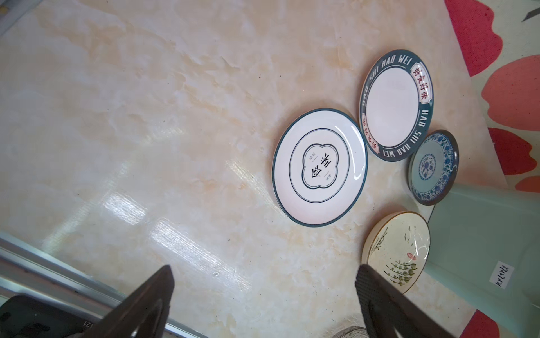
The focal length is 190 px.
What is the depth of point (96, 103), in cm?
21.3
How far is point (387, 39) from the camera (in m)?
0.33
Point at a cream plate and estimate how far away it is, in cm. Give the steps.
Pixel: (319, 166)
Endpoints: (319, 109), (319, 226)
Size in the image = 226 − 109 = 117 px
Actual size ≈ 18.0 cm
Distance = focal length × actual size ÷ size in the image = 190 × 18.0 ÷ 117 = 29.2 cm
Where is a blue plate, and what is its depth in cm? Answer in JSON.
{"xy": [434, 163], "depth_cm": 41.5}
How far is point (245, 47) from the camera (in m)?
0.26
